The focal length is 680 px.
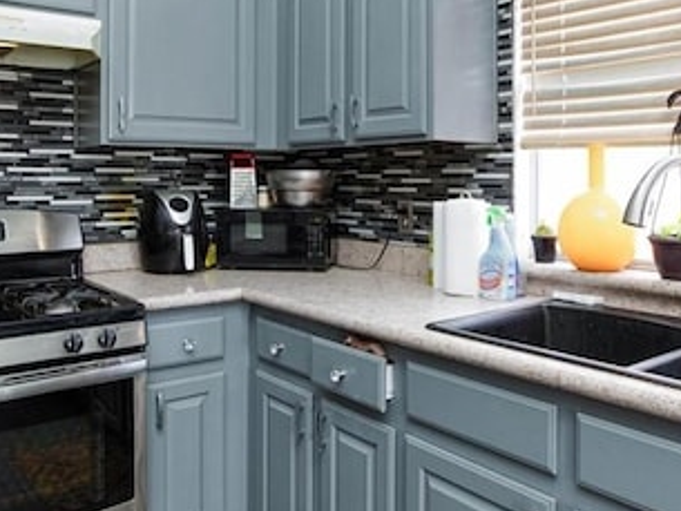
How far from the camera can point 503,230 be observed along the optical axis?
1907mm

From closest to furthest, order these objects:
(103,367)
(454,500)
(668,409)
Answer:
1. (668,409)
2. (454,500)
3. (103,367)

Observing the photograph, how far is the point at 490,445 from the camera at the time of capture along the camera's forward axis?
57.4 inches

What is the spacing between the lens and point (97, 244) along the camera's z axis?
2.51 meters

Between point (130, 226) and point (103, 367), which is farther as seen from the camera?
point (130, 226)

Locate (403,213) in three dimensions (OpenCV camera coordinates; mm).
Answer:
(230, -163, 2492)

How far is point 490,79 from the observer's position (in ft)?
6.88

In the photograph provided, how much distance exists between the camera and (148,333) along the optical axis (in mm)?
1999

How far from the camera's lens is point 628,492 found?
1219 millimetres

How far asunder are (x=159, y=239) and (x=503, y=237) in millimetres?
1186

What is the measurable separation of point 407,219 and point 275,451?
0.91m

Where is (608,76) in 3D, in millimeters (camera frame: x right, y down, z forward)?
(757, -506, 1866)

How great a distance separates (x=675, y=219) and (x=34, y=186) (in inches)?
80.3

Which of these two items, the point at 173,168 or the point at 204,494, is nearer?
the point at 204,494

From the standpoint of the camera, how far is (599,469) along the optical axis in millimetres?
1266

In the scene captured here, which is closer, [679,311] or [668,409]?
[668,409]

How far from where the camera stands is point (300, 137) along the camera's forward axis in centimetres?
248

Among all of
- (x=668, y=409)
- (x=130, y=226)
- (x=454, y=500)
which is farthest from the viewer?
(x=130, y=226)

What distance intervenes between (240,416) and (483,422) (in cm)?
98

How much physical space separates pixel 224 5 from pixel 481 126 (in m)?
1.05

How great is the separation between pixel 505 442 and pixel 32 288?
148 cm

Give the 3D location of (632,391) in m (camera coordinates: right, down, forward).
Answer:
(0.49, 0.22, 1.17)

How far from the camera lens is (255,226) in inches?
100
